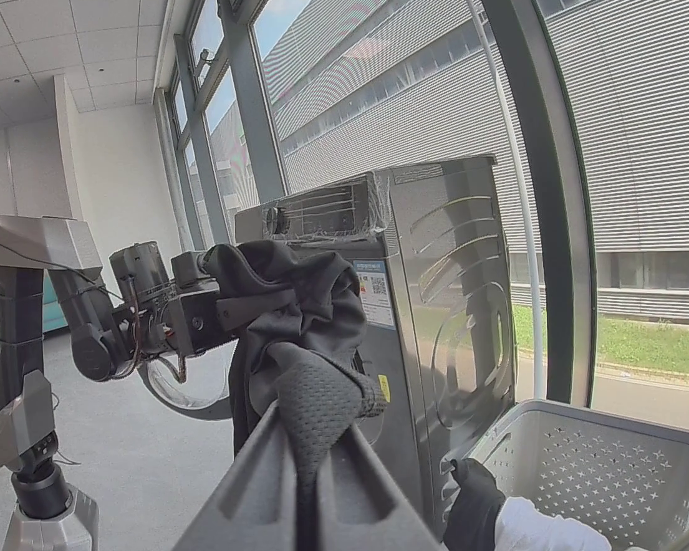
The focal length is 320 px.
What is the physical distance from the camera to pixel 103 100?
330.2cm

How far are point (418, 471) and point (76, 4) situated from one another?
3.605 metres

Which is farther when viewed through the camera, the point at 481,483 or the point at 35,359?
the point at 481,483

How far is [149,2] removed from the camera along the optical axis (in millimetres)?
1900

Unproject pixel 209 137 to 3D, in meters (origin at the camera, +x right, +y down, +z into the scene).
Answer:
(-1.376, -1.397, 2.941)

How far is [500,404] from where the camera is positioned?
0.702 m

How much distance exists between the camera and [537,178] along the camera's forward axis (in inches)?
21.89

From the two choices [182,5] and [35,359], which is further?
[182,5]

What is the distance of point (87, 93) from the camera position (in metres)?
2.944

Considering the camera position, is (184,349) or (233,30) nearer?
(184,349)

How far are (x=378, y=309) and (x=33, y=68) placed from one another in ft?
13.752

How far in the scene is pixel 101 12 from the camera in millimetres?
1759

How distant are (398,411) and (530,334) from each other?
50.6cm

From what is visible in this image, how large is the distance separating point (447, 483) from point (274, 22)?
1984mm

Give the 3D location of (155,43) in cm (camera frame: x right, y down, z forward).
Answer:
(-201.0, -245.4, 255.6)

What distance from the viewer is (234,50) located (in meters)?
1.572

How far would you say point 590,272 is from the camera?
61.2cm

